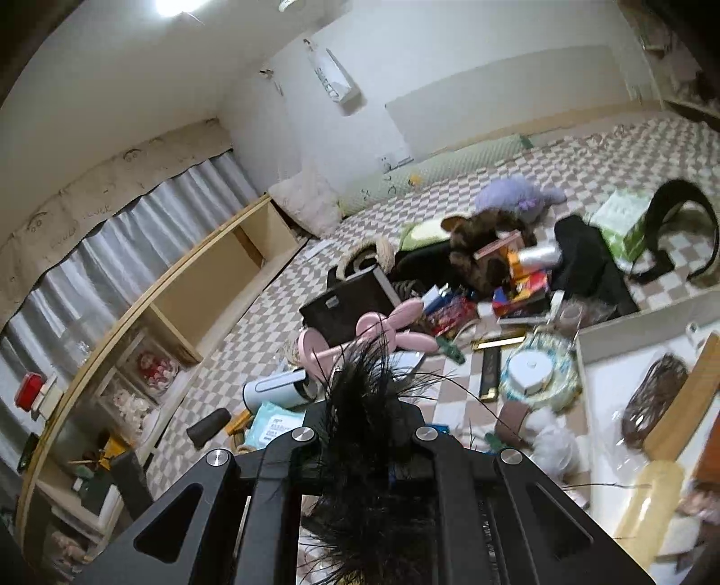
what's the real distance the surface at (237, 378) to the surface at (313, 224)
a. 151.5 cm b. 76.9 cm c. 39.0 cm d. 298.4 cm
b.
Looking at this photo, is the surface at (347, 228) or the surface at (403, 441) farther from where the picture was taken?
a. the surface at (403, 441) b. the surface at (347, 228)
b.
Report the depth value at the surface at (157, 422).
a. 36.2 cm b. 61.0 cm
b.
I want to know how far the surface at (237, 378) is from the camera.
a. 62.4 cm b. 31.2 cm
a.
